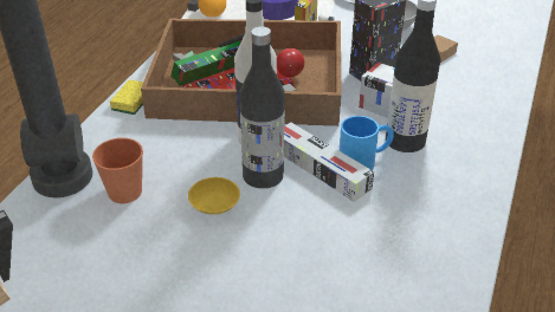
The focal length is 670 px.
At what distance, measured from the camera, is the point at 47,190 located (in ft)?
3.859

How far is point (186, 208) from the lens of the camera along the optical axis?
1.173 m

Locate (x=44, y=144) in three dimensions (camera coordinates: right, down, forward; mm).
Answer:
(-406, -19, 1130)

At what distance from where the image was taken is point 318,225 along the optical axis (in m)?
1.146

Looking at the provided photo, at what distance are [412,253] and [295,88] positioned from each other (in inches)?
19.84

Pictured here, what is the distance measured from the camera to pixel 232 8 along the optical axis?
1.757m

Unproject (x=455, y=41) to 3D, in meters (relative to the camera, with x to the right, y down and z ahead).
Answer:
(0.398, -0.258, 1.558)

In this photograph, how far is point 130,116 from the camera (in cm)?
138.8

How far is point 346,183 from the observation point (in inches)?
46.51

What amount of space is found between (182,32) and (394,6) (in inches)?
19.74

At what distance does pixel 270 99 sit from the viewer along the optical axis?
3.601 feet

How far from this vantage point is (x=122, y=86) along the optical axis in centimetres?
142.7

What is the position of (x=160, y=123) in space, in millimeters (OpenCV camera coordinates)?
(-243, -68, 1368)

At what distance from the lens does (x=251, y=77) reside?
3.579ft
